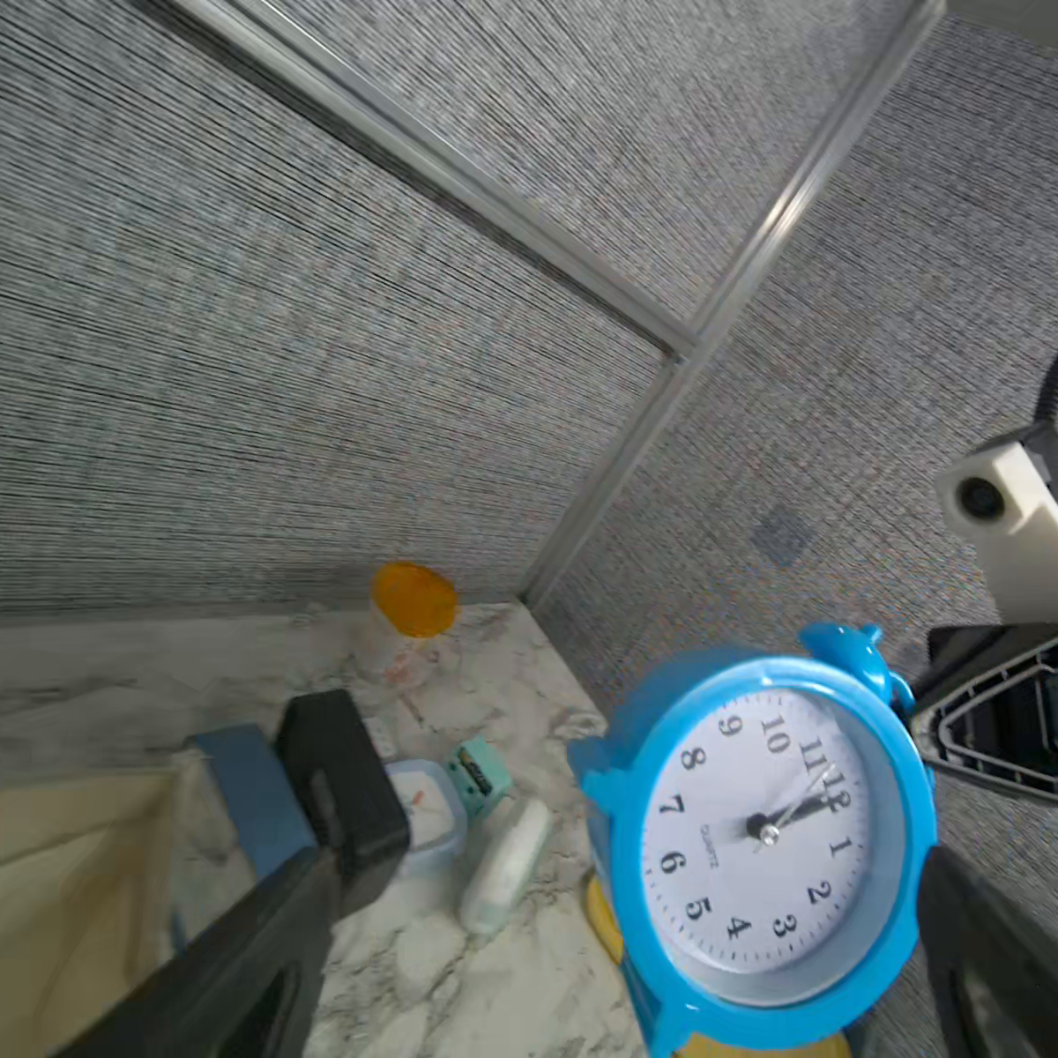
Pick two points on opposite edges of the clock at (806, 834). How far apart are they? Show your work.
True size ≈ 10.1 cm
Edge pixels: (602, 882), (933, 805)
Size in pixels = √((933 − 602)² + (882 − 805)²) = 340 px
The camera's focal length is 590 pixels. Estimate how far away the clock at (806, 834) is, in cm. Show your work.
Depth = focal length × true size ÷ size in pixels = 590 × 10.1 ÷ 340 = 17.5 cm
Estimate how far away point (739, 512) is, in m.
0.821
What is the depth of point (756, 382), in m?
0.813
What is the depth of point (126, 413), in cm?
47.7
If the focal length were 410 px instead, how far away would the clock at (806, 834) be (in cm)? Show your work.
Depth = focal length × true size ÷ size in pixels = 410 × 10.1 ÷ 340 = 12.2 cm
